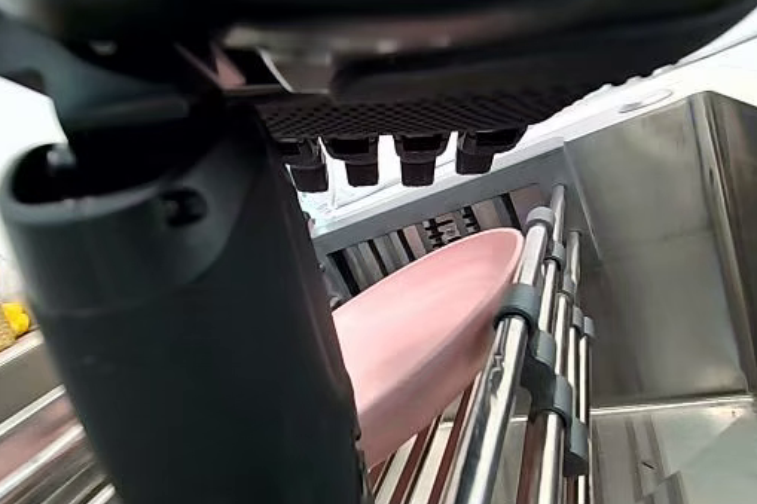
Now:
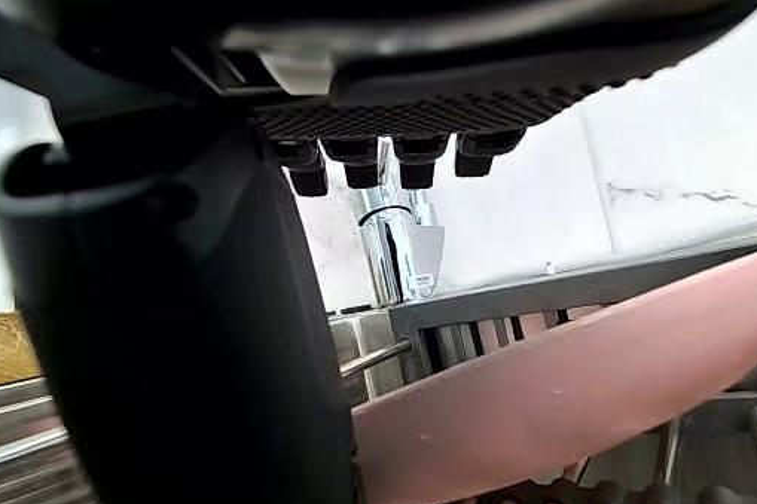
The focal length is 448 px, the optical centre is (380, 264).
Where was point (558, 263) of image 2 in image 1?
hidden
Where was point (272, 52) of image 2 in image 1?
on the gripper
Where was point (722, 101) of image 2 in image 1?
hidden
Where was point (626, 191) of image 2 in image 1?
hidden
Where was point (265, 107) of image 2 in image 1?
on the gripper
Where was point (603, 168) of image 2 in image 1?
hidden
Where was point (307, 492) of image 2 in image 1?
on the gripper
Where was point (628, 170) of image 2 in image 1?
hidden
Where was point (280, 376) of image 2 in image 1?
on the gripper
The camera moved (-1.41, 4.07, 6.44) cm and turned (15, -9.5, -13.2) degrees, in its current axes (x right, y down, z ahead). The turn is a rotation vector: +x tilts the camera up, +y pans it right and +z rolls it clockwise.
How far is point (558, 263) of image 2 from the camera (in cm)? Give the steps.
Match in image 1: hidden, so can't triangulate
Estimated depth ≈ 37.3 cm
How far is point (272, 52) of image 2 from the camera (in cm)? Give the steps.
Match in image 1: it moves with the camera, so can't triangulate
Estimated depth ≈ 5.6 cm
